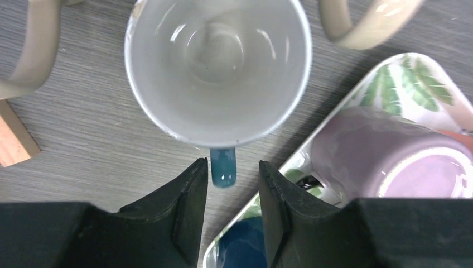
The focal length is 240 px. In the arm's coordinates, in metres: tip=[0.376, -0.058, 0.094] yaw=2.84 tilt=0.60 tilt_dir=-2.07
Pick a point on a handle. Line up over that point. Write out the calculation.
Handle: at (222, 156)
Where the gripper would land: (232, 164)
Offset right in the image ≈ -0.007 m
Offset up in the image ≈ 0.010 m
Image right, in the arm's axes = (cos(yaw), sin(yaw)) = (cos(2.84), sin(2.84)) = (-0.955, 0.297)
Image up, in the arm's axes = (-sin(yaw), cos(yaw)) = (-0.297, -0.955)
Move = offset right × image right + offset up × image up = -0.007 × (-0.955, 0.297) + 0.010 × (-0.297, -0.955) = (0.004, -0.012) m
Goal = tip + move = (0.376, -0.058) + (0.004, -0.012) = (0.380, -0.070) m
Distance to move = √(0.004² + (-0.012)²) = 0.013 m
Lined up already (within 0.02 m)? 0.013 < 0.02, so yes
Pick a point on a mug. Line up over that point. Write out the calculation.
Mug: at (219, 53)
Where the gripper would land: (232, 164)
Offset right in the image ≈ -0.002 m
Offset up in the image ≈ 0.068 m
Image right, in the arm's axes = (cos(yaw), sin(yaw)) = (cos(2.84), sin(2.84)) = (-0.955, 0.297)
Image up, in the arm's axes = (-sin(yaw), cos(yaw)) = (-0.297, -0.955)
Move = offset right × image right + offset up × image up = -0.002 × (-0.955, 0.297) + 0.068 × (-0.297, -0.955) = (-0.018, -0.066) m
Goal = tip + move = (0.376, -0.058) + (-0.018, -0.066) = (0.358, -0.124) m
Distance to move = √((-0.018)² + (-0.066)²) = 0.068 m
Lined up already (within 0.02 m)? 0.068 ≥ 0.02, so no
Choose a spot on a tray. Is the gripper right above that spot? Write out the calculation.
Tray: at (406, 86)
Where the gripper would land: (232, 164)
Offset right in the image ≈ 0.174 m
Offset up in the image ≈ 0.040 m
Image right, in the arm's axes = (cos(yaw), sin(yaw)) = (cos(2.84), sin(2.84)) = (-0.955, 0.297)
Image up, in the arm's axes = (-sin(yaw), cos(yaw)) = (-0.297, -0.955)
Move = offset right × image right + offset up × image up = 0.174 × (-0.955, 0.297) + 0.040 × (-0.297, -0.955) = (-0.178, 0.013) m
Goal = tip + move = (0.376, -0.058) + (-0.178, 0.013) = (0.198, -0.045) m
Distance to move = √((-0.178)² + 0.013²) = 0.178 m
Lined up (within 0.02 m)? 0.178 ≥ 0.02, so no
